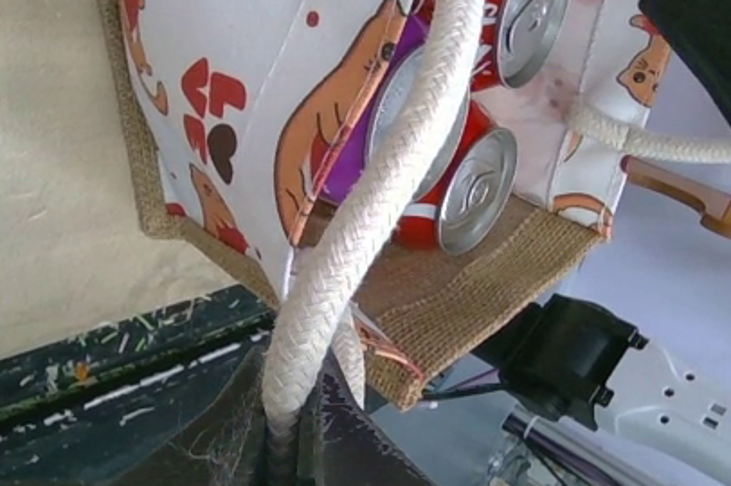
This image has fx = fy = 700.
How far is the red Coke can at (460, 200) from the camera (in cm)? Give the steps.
Real size ~ 5.4 cm
Edges: (430, 249), (504, 129)
Apparent size = sqrt((504 - 430)**2 + (249 - 129)**2) = 141 px
Depth = focal length * real size / apparent size = 700 * 5.4 / 141 = 26.8 cm
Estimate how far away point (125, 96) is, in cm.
27.3
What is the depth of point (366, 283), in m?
0.265
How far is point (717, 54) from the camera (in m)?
0.171
